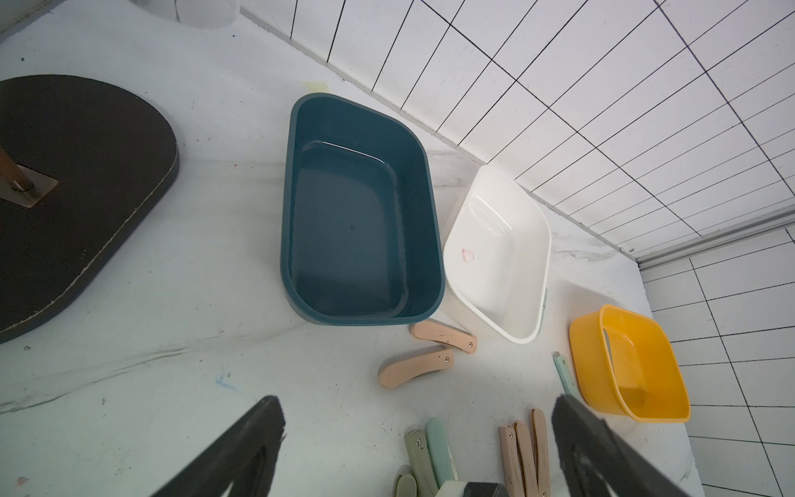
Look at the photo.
alignment offset from the tool axis to the blue storage box @ (360, 111): 6 cm left and 8 cm up
the blue storage box @ (360, 111) forward offset from the fingertips along the gripper's axis: 31 cm
L/R of the white box @ (538, 215) w.r.t. gripper: Right
the white box @ (538, 215) distance along gripper axis: 38 cm
